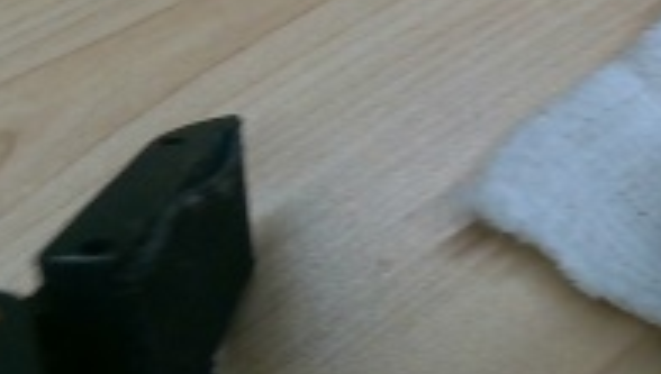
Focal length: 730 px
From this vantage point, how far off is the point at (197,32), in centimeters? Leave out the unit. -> 12.5
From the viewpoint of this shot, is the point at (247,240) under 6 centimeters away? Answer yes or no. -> No
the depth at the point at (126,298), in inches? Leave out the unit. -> 2.6
